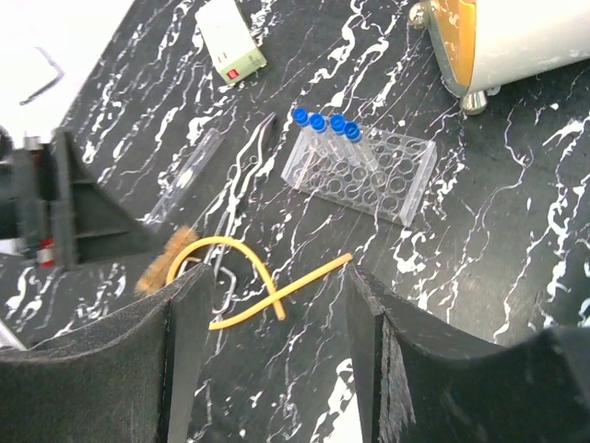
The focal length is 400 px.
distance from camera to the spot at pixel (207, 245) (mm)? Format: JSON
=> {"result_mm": 458}
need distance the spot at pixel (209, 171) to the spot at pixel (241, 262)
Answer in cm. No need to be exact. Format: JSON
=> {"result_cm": 13}
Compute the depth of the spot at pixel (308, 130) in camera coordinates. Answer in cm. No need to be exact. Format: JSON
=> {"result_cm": 40}
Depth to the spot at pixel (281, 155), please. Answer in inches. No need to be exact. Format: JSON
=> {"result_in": 18}
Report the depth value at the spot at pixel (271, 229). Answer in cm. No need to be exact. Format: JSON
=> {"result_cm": 43}
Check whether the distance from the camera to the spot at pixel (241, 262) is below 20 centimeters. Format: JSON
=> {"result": false}
